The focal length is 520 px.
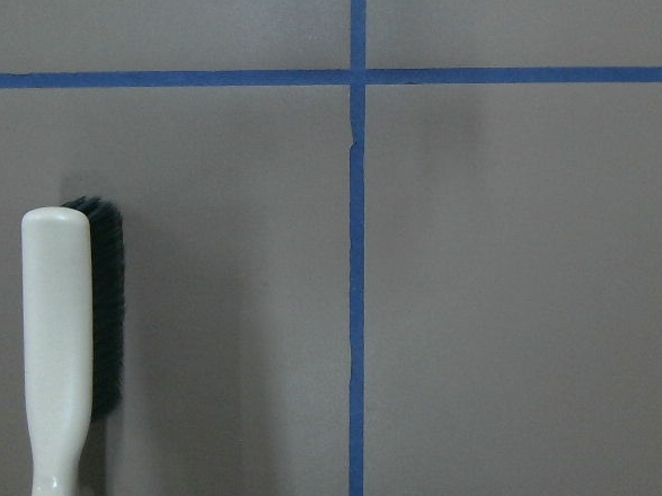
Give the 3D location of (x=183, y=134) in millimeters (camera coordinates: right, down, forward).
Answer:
(-99, -76, 347)

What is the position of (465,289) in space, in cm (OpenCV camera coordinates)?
(9.1, 2.8, 35.4)

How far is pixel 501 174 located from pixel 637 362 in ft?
0.52

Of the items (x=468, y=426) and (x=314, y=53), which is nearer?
(x=314, y=53)

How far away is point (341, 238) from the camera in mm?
353

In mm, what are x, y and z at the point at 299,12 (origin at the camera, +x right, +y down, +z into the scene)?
(-21, -154, 339)

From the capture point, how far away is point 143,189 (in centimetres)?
35.1

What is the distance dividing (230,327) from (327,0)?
0.23 m

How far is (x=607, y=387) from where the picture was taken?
35.9cm

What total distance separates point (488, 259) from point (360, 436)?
15.1 cm

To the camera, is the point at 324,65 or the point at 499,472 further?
the point at 499,472

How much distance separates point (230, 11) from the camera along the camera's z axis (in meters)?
0.34

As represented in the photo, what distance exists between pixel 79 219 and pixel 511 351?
0.946 feet

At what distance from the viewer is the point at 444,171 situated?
347mm

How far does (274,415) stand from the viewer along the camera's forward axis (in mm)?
365

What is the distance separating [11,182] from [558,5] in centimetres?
38.3

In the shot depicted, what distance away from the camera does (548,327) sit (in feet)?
1.17

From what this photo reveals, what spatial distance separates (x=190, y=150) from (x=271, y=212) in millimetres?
68

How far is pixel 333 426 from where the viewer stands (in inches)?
14.35

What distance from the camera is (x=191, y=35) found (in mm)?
341
